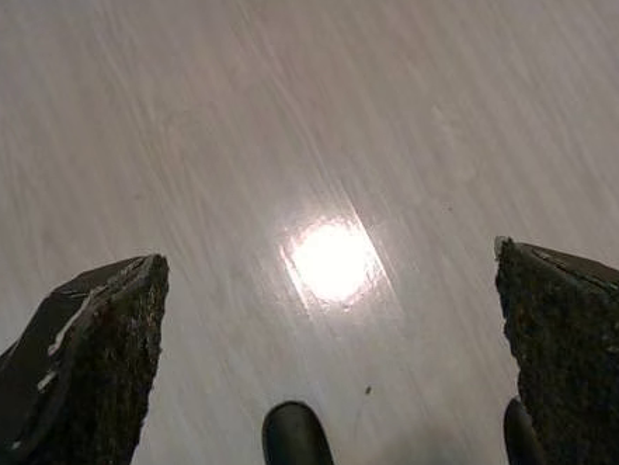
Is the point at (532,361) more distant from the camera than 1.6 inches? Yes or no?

Yes

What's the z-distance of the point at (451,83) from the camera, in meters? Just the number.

0.732

